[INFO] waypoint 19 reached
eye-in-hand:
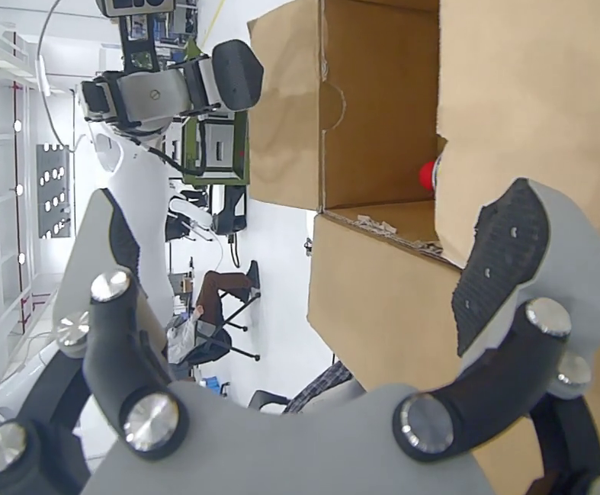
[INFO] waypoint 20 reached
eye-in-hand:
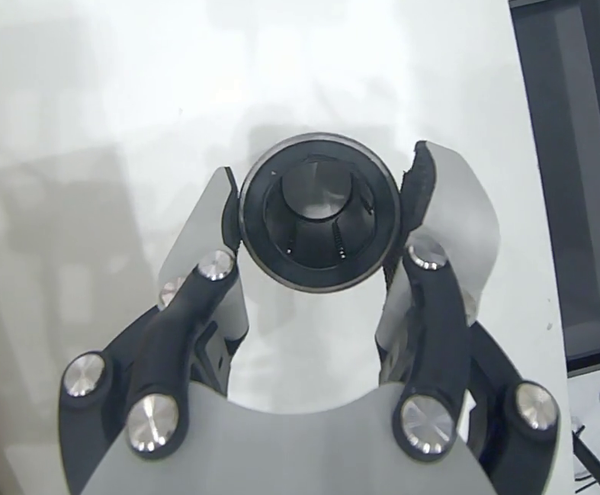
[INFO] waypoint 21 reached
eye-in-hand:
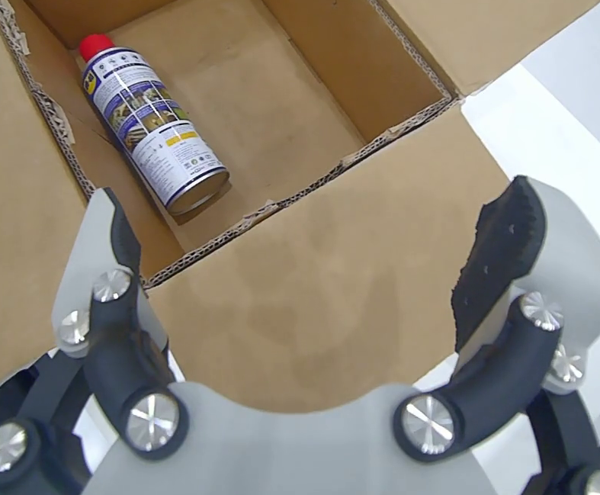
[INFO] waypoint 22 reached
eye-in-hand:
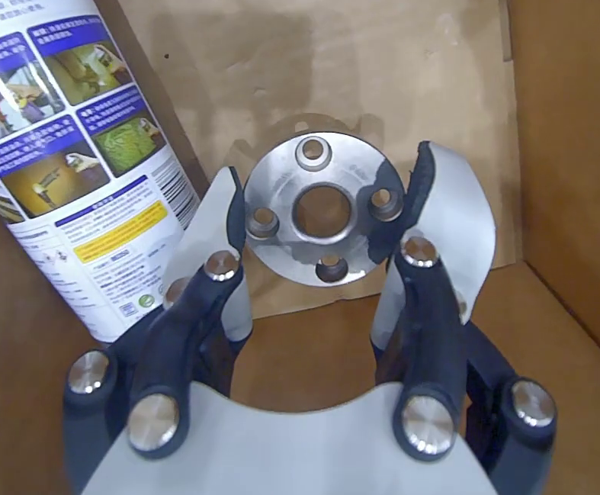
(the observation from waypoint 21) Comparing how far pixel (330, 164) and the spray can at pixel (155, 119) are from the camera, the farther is pixel (330, 164).
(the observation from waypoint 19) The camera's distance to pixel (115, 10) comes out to 28 centimeters.
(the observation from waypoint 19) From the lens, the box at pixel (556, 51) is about 14 centimeters away.
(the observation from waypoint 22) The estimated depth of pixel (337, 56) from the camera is 14 centimeters.
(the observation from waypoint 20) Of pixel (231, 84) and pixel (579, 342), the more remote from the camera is pixel (579, 342).
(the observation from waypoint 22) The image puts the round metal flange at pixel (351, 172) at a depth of 12 centimeters.
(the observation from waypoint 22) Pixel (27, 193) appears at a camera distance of 11 centimeters.
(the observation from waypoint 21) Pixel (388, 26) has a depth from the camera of 23 centimeters.
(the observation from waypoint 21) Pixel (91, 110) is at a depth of 32 centimeters.
